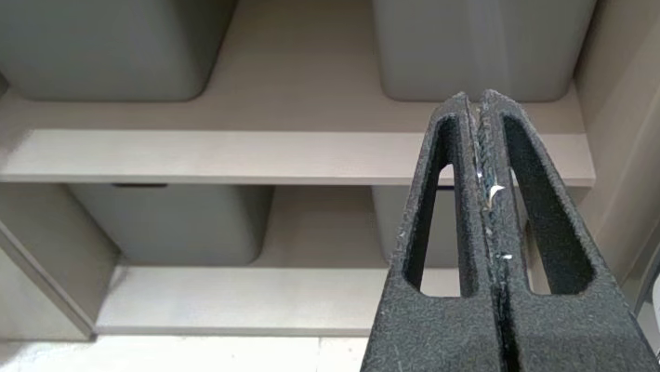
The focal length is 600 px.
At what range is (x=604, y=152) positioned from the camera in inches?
23.86

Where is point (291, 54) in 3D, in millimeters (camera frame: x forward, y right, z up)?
(799, -49, 175)

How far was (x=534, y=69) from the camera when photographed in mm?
651

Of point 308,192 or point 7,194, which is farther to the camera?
point 308,192

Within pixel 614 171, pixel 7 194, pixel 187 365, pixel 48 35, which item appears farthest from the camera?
pixel 187 365

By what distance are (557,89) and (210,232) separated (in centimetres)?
57.7

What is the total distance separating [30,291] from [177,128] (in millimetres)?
358

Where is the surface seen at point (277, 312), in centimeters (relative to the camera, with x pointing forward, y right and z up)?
(102.8, -8.0, -20.3)

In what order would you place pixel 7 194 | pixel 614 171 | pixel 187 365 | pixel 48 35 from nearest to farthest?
pixel 614 171 → pixel 48 35 → pixel 7 194 → pixel 187 365

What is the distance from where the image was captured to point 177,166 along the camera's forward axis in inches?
27.84

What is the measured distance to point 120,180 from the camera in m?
0.719

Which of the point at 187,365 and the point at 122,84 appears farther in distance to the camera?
the point at 187,365

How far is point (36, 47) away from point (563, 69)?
583 mm

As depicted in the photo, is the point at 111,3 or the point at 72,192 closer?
the point at 111,3

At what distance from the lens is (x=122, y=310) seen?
105.8 centimetres

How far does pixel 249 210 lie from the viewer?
0.983 meters

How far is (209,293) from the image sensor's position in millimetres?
1060

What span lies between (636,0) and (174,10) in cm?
46.5

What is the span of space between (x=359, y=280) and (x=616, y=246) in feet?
1.590

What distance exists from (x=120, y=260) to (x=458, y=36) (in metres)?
0.738

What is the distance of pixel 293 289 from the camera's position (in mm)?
1046

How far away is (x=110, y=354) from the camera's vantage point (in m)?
1.051

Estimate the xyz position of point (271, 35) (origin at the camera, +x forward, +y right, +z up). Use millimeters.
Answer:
(823, -77, 205)
